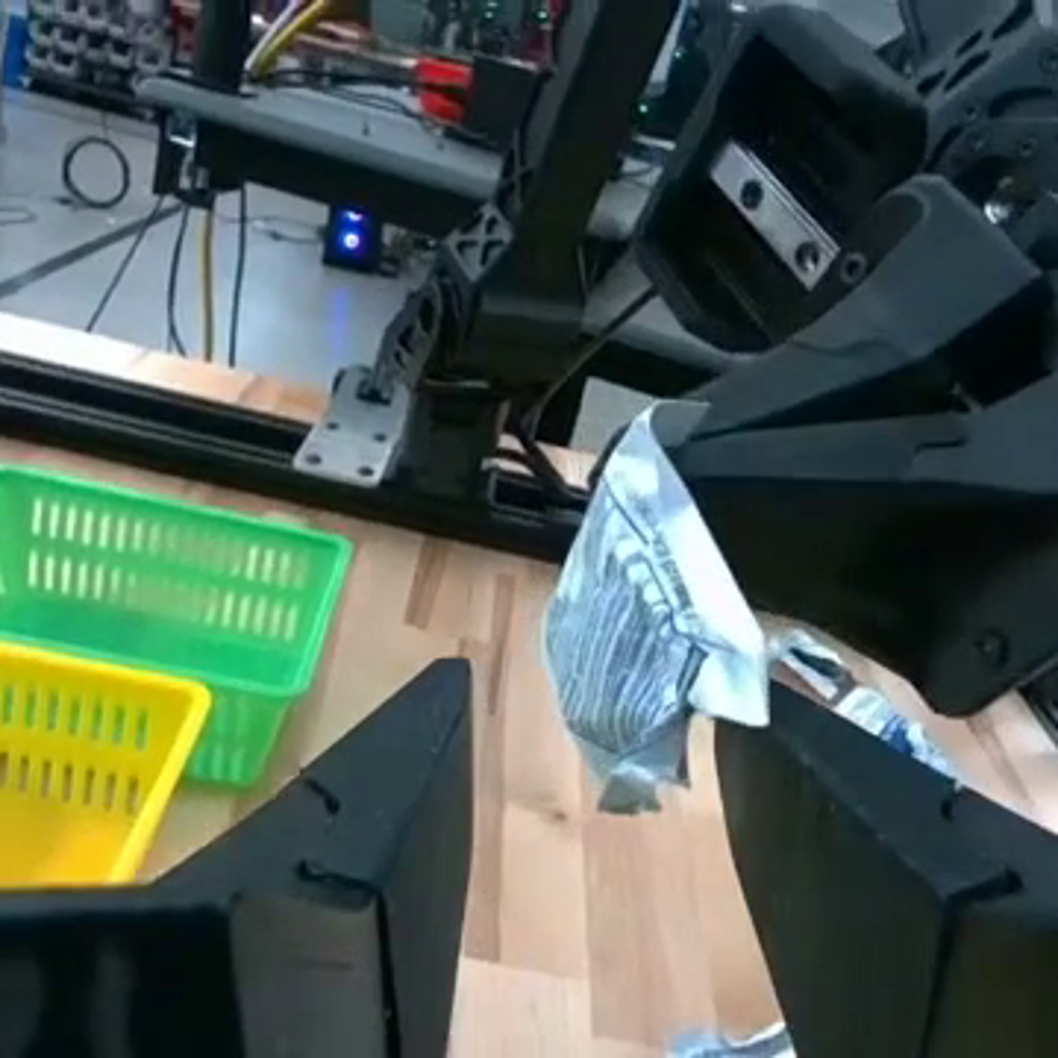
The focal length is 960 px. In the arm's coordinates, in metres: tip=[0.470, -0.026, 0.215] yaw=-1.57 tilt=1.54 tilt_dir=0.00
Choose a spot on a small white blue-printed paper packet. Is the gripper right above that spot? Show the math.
Small white blue-printed paper packet: at (665, 656)
Where the gripper would land: (607, 703)
Gap right in the picture ≈ 0.003 m
Gap up in the picture ≈ -0.006 m, after correcting for the viewing angle (in raw pixels, the point is above the landing spot)
Picture right, in the arm's axes = (cos(yaw), sin(yaw)) = (cos(-1.57), sin(-1.57)) = (0.001, -1.000)
Picture up, in the arm's axes = (-sin(yaw), cos(yaw)) = (1.000, 0.001)
Move = gap right * picture right + gap up * picture up = 0.003 * (0.001, -1.000) + (-0.006) * (1.000, 0.001) = (-0.006, -0.003) m
Target = tip + move = (0.470, -0.026) + (-0.006, -0.003) = (0.464, -0.029) m
Length of the move = sqrt((-0.006)^2 + (-0.003)^2) = 0.007 m
Lined up (within 0.02 m)? 0.007 < 0.02, so yes
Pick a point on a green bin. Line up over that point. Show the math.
Green bin: at (63, 562)
Where the gripper would land: (607, 703)
Gap right in the picture ≈ -0.176 m
Gap up in the picture ≈ 0.278 m
Picture right, in the arm's axes = (cos(yaw), sin(yaw)) = (cos(-1.57), sin(-1.57)) = (0.001, -1.000)
Picture up, in the arm's axes = (-sin(yaw), cos(yaw)) = (1.000, 0.001)
Move = gap right * picture right + gap up * picture up = -0.176 * (0.001, -1.000) + 0.278 * (1.000, 0.001) = (0.278, 0.176) m
Target = tip + move = (0.470, -0.026) + (0.278, 0.176) = (0.748, 0.150) m
Length of the move = sqrt(0.278^2 + 0.176^2) = 0.329 m
Lined up to begin with (within 0.02 m)? 0.329 >= 0.02, so no
